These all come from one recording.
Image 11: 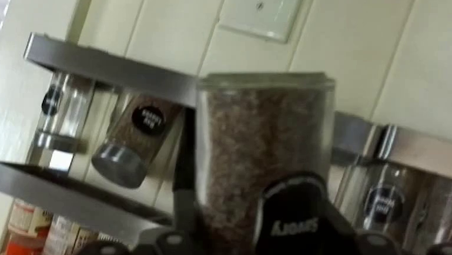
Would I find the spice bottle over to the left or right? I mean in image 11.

left

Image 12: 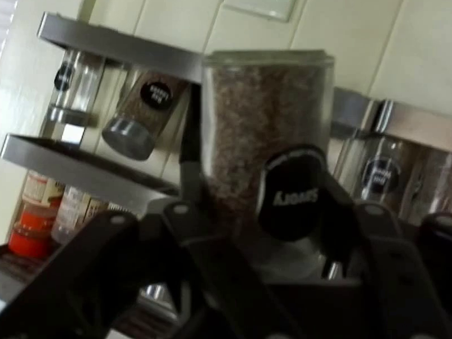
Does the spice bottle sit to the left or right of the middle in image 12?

left

